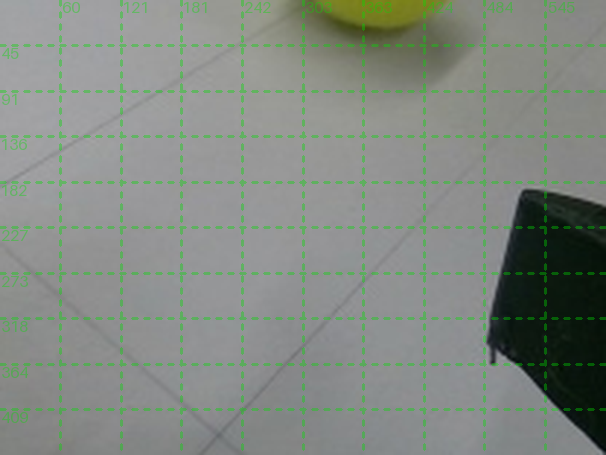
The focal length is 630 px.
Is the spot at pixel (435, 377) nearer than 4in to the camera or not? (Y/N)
N.
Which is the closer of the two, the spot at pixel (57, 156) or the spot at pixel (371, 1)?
The spot at pixel (57, 156), by the look of it.
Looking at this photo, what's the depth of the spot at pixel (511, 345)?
The camera is 4in from the spot at pixel (511, 345).
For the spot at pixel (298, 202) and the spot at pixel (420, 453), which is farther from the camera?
The spot at pixel (298, 202) is farther.
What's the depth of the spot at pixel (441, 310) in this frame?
About 7in from the camera.
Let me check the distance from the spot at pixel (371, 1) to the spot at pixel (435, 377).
5in or so.
